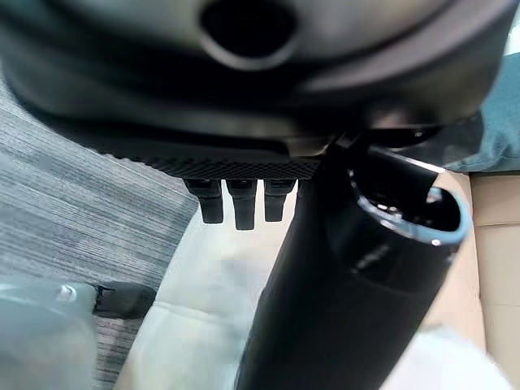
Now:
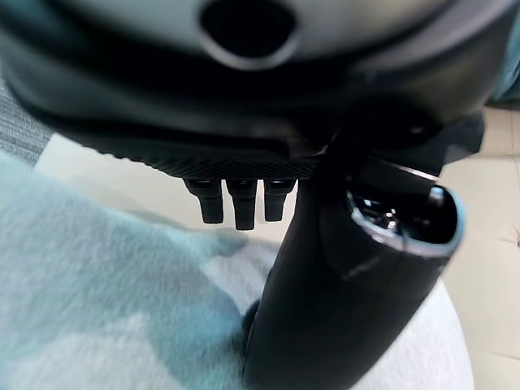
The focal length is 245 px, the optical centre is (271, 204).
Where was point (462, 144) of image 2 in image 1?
on the gripper
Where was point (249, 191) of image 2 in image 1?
on the gripper
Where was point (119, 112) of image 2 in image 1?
on the gripper
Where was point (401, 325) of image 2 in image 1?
on the gripper
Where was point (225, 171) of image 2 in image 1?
on the gripper
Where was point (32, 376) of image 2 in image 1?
out of view
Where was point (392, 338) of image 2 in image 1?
on the gripper
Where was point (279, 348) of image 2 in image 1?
on the gripper
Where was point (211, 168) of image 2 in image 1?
on the gripper
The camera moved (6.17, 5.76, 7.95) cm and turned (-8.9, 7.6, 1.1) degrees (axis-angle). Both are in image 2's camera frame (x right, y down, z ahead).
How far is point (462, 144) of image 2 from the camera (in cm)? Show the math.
In image 1: it moves with the camera, so can't triangulate
Estimated depth ≈ 6.5 cm
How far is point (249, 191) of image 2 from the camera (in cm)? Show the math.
In image 1: it moves with the camera, so can't triangulate
Estimated depth ≈ 12.1 cm
